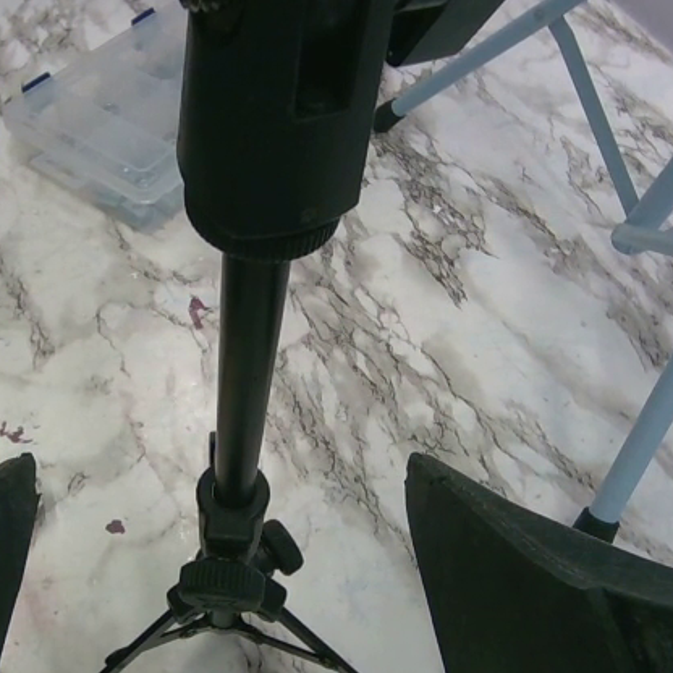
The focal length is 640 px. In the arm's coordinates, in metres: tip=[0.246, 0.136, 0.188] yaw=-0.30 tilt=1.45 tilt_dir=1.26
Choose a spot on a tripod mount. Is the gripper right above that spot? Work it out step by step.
Tripod mount: pixel (282, 73)
Going straight down, the gripper lands at: (218, 472)
Gap right in the image ≈ 0.003 m
Gap up in the image ≈ -0.009 m (measured in the arm's xy plane; from this camera angle, the point appears above the landing spot)
Image right, in the arm's axes = (cos(yaw), sin(yaw)) = (cos(-0.30), sin(-0.30)) = (0.955, -0.296)
Image up, in the arm's axes = (-sin(yaw), cos(yaw)) = (0.296, 0.955)
Move = gap right × image right + gap up × image up = 0.003 × (0.955, -0.296) + (-0.009) × (0.296, 0.955) = (0.000, -0.009) m
New position = tip + move = (0.246, 0.136) + (0.000, -0.009) = (0.246, 0.127) m
Distance to move = √(0.000² + (-0.009)²) = 0.009 m
Lined up (within 0.02 m)? 0.009 < 0.02, so yes
